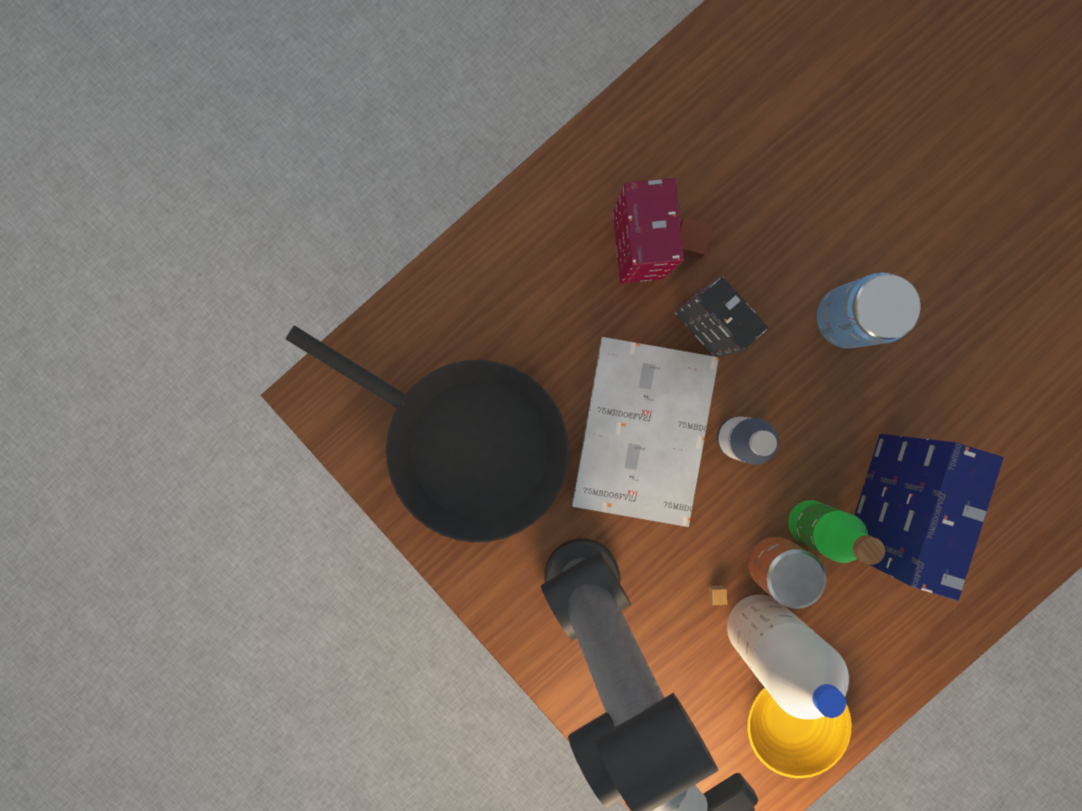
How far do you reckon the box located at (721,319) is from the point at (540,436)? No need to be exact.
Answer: approximately 0.3 metres
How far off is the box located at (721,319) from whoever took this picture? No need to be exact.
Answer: approximately 1.1 metres
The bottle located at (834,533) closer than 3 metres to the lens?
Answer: yes
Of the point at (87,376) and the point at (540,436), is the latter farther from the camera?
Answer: no
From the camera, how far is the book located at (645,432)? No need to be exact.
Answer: approximately 1.2 metres
